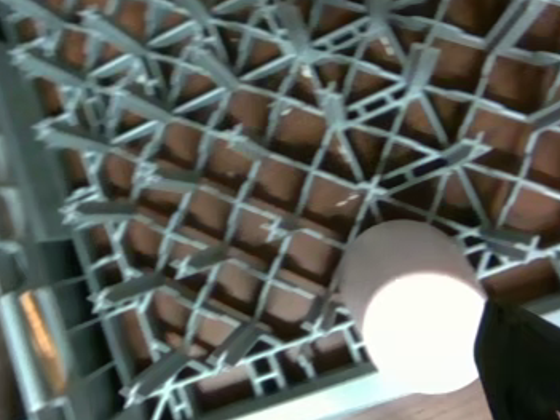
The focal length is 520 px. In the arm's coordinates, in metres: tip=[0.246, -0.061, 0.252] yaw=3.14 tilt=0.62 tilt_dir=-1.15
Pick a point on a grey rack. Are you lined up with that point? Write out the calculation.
Grey rack: pixel (208, 51)
Going straight down, the gripper lands at: (322, 256)
Gap right in the image: about -0.069 m
Gap up in the image: about 0.135 m
Image right, in the arm's axes = (cos(yaw), sin(yaw)) = (cos(3.14), sin(3.14)) = (-1.000, 0.002)
Image up, in the arm's axes = (-sin(yaw), cos(yaw)) = (-0.002, -1.000)
Move = gap right * image right + gap up * image up = -0.069 * (-1.000, 0.002) + 0.135 * (-0.002, -1.000) = (0.069, -0.135) m
Goal = tip + move = (0.246, -0.061) + (0.069, -0.135) = (0.315, -0.196) m
Distance to move = sqrt(0.069^2 + (-0.135)^2) = 0.152 m
Lined up (within 0.02 m)? 0.152 >= 0.02, so no
